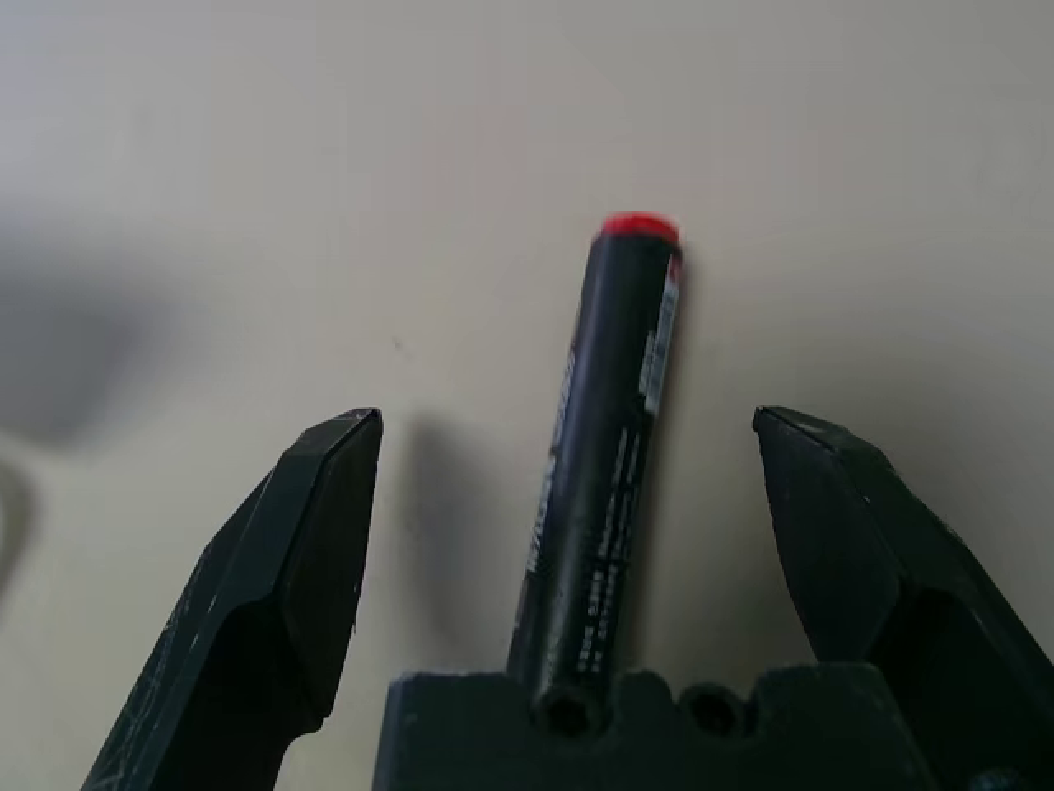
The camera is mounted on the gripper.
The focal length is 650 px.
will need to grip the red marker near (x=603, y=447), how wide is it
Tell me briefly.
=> Close to 17 mm.
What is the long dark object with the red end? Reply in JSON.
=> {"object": "marker"}
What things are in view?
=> A marker lies on a pale surface between the dark jaws of a gripper, with a blurry grey shape at the left.
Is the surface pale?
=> Yes, it's pale.
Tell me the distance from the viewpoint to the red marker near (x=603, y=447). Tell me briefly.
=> It's roughly 113 mm from the lens.
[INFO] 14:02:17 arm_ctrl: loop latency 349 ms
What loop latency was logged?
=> 349 ms
